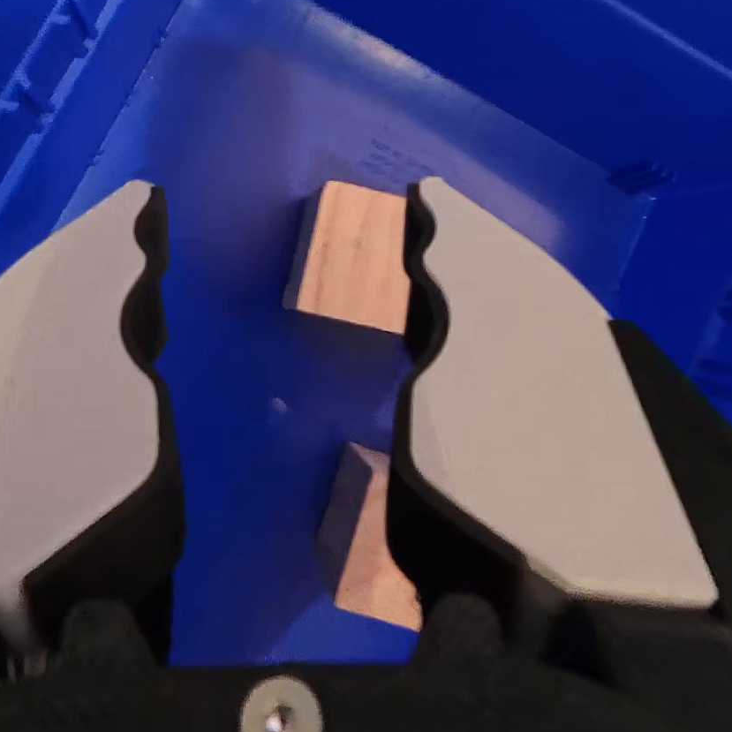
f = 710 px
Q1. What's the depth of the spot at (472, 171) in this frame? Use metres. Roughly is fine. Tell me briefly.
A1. The range from the camera to the spot at (472, 171) is 0.25 metres.

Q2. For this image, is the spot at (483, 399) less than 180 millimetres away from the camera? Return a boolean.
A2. true

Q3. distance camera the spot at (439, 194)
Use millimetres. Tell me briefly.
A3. Relative to the camera, the spot at (439, 194) sits at a depth of 120 millimetres.

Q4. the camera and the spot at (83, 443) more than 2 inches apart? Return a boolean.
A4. true

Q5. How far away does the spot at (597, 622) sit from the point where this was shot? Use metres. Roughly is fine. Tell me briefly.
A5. The range from the camera to the spot at (597, 622) is 0.07 metres.

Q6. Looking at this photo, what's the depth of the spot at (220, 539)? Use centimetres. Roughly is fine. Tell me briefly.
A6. The spot at (220, 539) has a depth from the camera of 25 centimetres.

